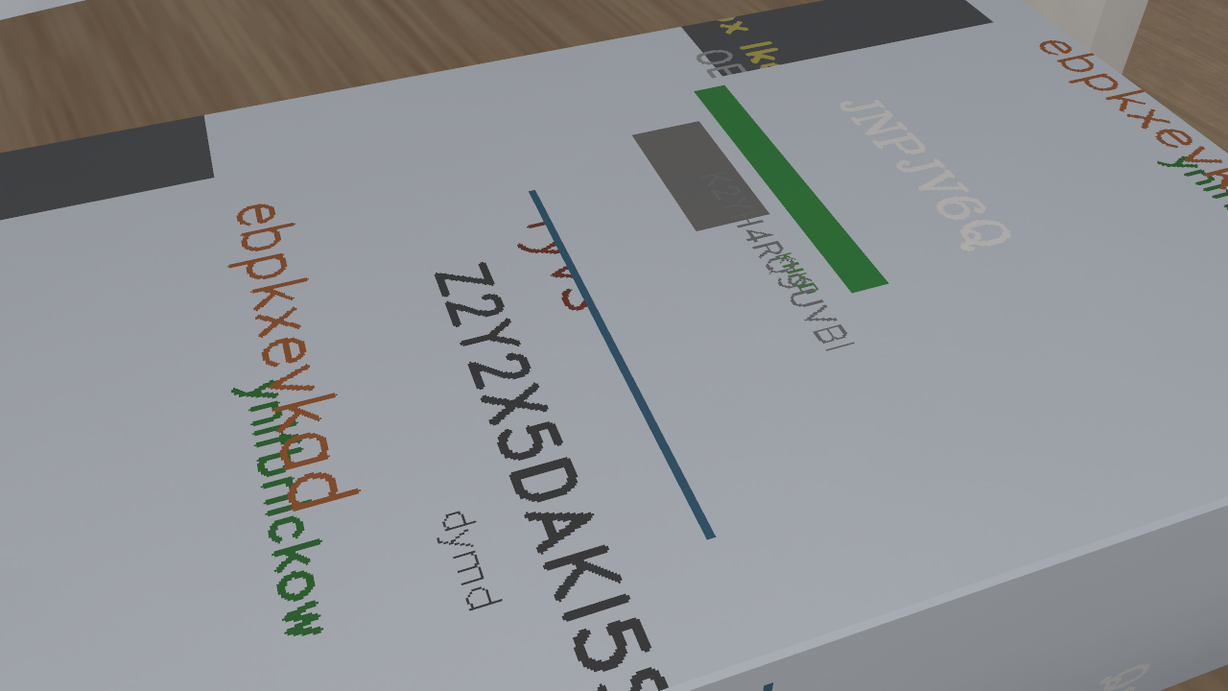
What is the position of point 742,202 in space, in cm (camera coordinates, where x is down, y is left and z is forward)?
(-2.6, -2.3, 19.5)

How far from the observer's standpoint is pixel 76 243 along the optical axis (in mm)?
188

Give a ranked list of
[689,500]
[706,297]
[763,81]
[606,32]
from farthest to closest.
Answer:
[606,32], [763,81], [706,297], [689,500]

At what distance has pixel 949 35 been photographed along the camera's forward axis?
0.780 ft

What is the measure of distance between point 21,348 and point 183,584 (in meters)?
0.057

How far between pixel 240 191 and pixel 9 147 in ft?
0.543

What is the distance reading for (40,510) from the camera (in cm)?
14.7

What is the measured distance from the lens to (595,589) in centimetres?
13.7

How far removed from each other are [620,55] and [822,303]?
86mm

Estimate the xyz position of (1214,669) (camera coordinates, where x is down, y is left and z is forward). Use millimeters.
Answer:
(58, -108, 195)

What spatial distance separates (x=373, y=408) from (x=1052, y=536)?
0.315 ft

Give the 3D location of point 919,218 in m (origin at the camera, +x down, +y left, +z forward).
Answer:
(-0.022, -0.054, 0.191)

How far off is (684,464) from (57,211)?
125 millimetres

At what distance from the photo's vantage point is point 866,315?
173 mm

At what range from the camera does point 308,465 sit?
5.98 inches

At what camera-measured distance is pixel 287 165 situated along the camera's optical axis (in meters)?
0.204

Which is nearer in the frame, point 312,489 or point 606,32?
point 312,489

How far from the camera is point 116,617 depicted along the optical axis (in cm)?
13.5

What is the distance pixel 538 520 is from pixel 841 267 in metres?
0.071

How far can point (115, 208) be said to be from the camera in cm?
19.5

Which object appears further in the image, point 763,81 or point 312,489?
point 763,81

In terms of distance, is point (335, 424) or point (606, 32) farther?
point (606, 32)

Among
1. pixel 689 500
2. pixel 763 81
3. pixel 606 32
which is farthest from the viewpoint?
pixel 606 32
